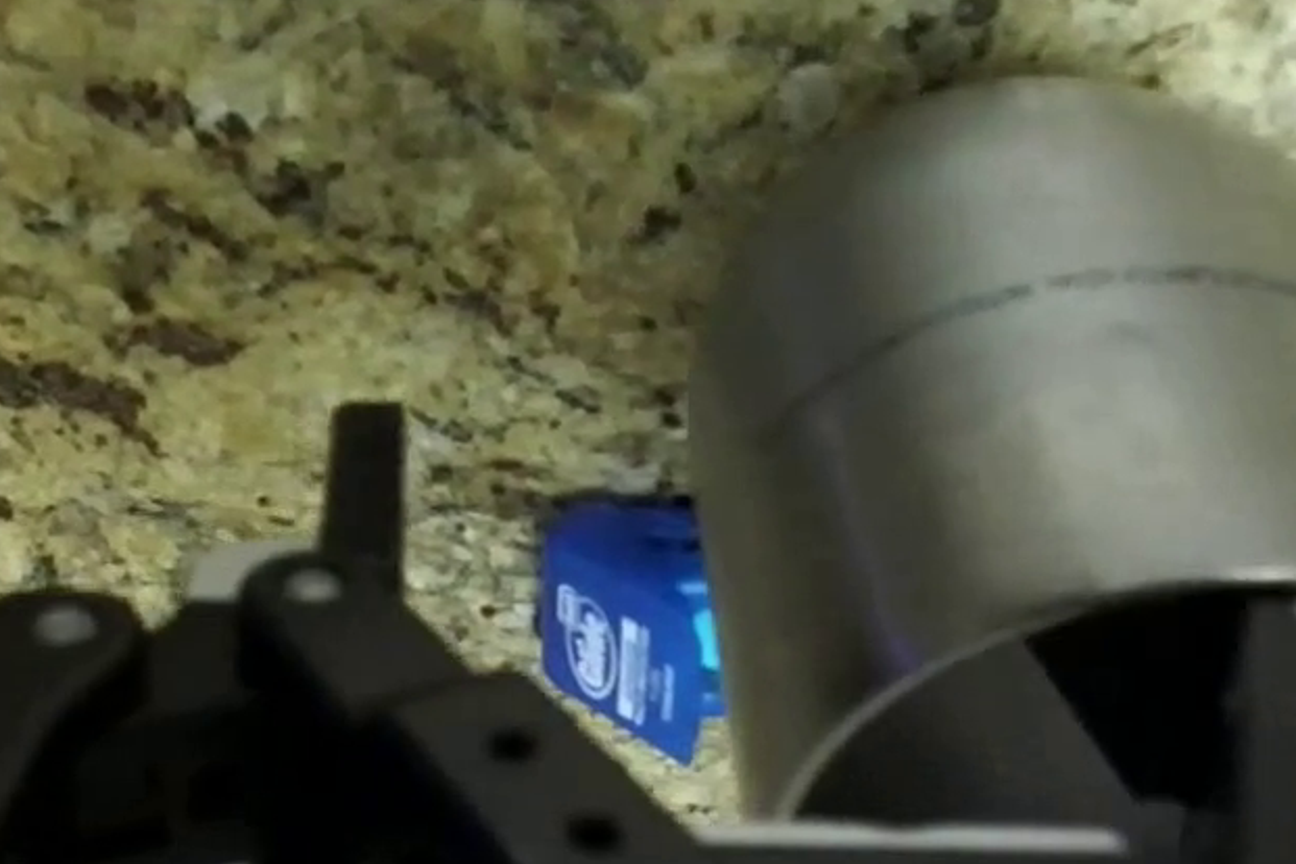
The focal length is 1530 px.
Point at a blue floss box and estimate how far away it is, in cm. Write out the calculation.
Pixel: (614, 631)
Edges: (615, 496), (638, 737)
Apparent size = √((638 - 615)² + (737 - 496)²) = 242 px
Real size ≈ 4.2 cm
Depth = focal length × real size / apparent size = 1530 × 4.2 / 242 = 26.6 cm
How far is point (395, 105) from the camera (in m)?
0.23
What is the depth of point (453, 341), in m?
0.25
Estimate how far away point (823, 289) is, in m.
0.18
